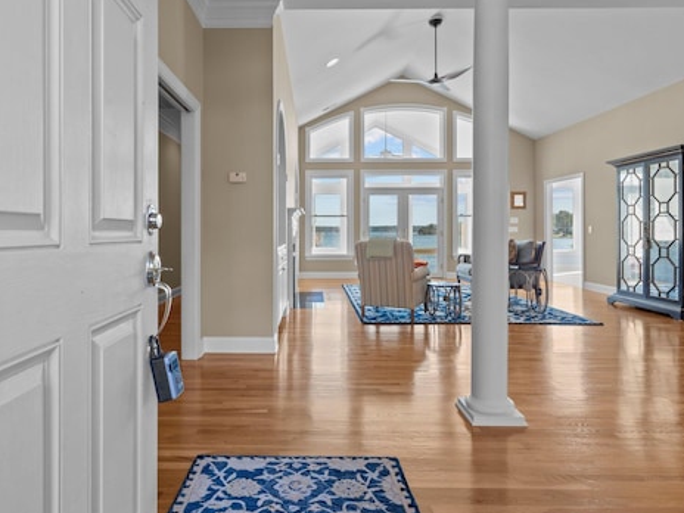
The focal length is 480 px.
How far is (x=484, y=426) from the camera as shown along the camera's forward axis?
8.30 ft

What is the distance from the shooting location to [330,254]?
10.0 metres

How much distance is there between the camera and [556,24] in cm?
592

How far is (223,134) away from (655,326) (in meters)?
4.74

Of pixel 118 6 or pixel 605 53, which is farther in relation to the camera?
pixel 605 53

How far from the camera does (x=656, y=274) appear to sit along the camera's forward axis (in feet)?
19.4

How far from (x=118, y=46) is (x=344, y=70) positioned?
22.0 feet

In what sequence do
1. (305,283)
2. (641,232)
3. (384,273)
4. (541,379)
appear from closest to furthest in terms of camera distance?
(541,379)
(384,273)
(641,232)
(305,283)

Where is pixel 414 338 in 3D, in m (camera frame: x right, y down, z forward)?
(0.66, 0.75, 4.55)

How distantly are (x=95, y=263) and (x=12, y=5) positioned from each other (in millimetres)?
445

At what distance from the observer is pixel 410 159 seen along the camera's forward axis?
32.9 ft

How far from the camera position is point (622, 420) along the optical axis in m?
2.69

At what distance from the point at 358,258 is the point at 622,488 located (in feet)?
11.7

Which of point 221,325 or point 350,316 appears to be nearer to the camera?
point 221,325

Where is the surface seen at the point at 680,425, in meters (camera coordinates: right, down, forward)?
(1.72, 0.86, 2.66)

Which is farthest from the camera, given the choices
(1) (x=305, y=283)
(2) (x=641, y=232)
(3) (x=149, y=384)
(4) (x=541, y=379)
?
(1) (x=305, y=283)

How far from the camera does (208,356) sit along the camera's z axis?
3.75 m

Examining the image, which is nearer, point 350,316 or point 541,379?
point 541,379

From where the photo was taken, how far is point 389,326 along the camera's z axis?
5.06 m

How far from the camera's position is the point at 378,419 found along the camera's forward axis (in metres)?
2.60

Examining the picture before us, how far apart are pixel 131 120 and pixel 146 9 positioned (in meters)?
0.31

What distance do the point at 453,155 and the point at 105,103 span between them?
9.70 metres

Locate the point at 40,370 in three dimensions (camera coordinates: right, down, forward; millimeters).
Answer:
(-466, 176, 720)
